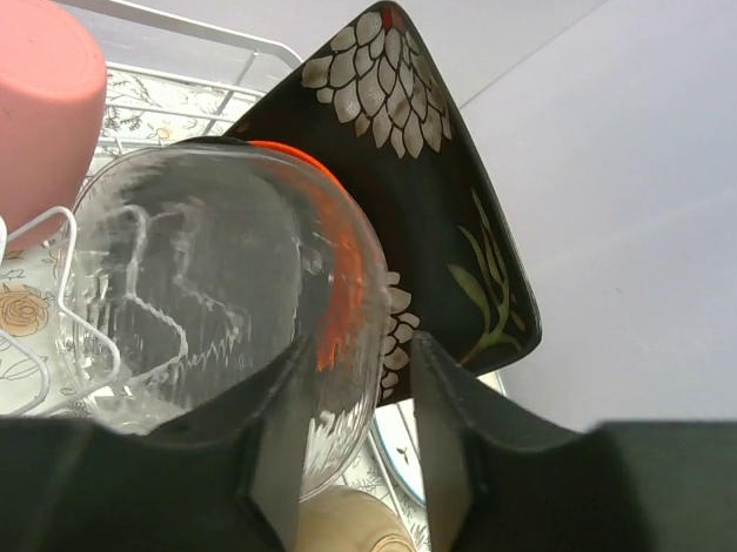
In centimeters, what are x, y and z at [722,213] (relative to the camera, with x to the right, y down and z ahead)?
(35.1, -6.2, 45.5)

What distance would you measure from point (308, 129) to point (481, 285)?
0.136 m

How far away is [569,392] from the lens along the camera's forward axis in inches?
22.01

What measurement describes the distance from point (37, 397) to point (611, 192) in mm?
550

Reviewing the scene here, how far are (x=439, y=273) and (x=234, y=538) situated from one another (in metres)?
0.193

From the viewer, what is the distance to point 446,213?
0.238 metres

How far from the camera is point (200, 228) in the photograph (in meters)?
0.234

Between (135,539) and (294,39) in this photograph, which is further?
(294,39)

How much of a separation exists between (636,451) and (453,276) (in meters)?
0.209

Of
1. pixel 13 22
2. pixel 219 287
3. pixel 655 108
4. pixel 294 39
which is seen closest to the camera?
pixel 13 22

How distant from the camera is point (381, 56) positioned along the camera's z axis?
0.241m

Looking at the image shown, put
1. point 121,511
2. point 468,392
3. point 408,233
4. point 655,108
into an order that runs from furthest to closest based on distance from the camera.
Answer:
point 655,108 → point 408,233 → point 468,392 → point 121,511

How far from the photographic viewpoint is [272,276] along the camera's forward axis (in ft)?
0.729

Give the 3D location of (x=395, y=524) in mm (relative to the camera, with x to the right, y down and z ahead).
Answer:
(17, 153, 280)

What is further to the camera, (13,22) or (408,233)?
(408,233)

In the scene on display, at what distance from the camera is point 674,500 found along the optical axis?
0.031m

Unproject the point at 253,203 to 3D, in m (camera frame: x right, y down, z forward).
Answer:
(-0.055, -0.034, 0.219)

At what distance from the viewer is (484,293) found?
228mm

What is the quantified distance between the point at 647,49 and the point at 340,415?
52.2 centimetres

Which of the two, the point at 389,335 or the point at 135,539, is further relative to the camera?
the point at 389,335

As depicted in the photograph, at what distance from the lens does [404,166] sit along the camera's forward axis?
0.250m

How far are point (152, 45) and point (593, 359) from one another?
1.801ft

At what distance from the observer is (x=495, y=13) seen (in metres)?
0.479
